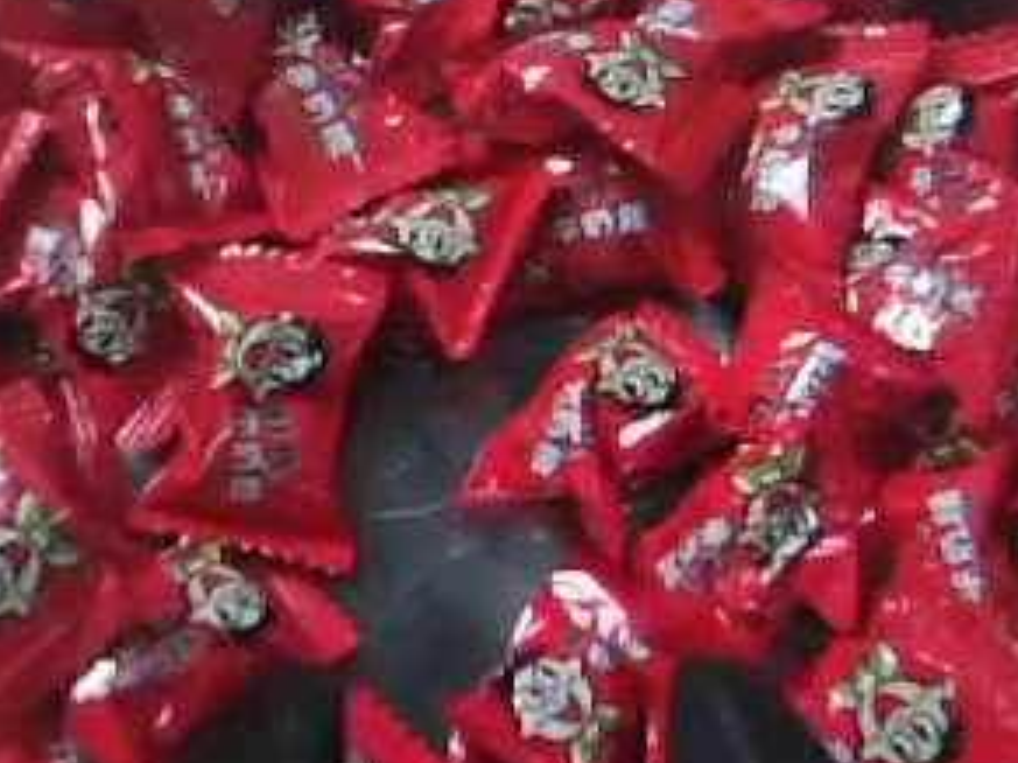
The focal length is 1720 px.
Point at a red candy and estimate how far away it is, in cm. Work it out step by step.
Location: (281, 323)
Edge pixels: (242, 543), (294, 257)
Apparent span = √((294 - 242)² + (543 - 257)²) = 291 px
Actual span ≈ 3.9 cm
Depth = focal length × actual span / apparent span = 1720 × 3.9 / 291 = 23.1 cm
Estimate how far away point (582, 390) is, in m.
0.23
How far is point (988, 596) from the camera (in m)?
0.22
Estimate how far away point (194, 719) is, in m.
0.21
